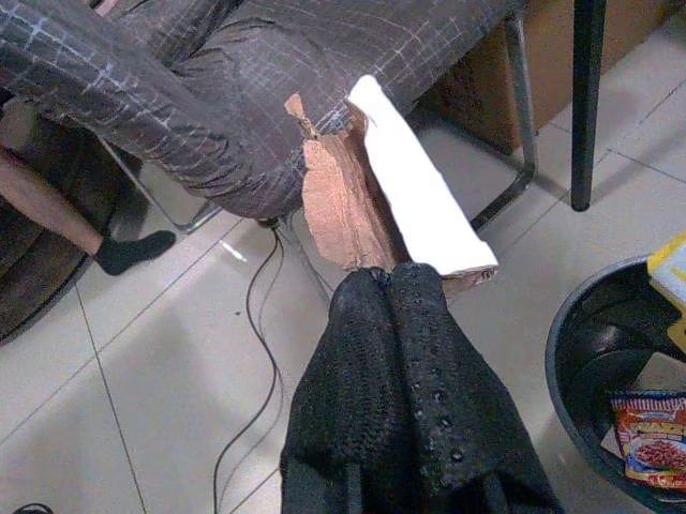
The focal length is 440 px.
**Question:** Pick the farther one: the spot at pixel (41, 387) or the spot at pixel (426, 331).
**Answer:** the spot at pixel (41, 387)

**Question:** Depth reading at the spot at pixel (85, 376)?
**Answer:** around 101.5 cm

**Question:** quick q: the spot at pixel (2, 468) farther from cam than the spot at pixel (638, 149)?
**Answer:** yes

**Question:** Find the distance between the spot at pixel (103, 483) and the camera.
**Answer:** around 86.5 cm

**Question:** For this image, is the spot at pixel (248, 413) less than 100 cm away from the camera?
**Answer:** yes

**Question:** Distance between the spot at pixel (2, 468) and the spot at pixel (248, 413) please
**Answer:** around 65.2 cm

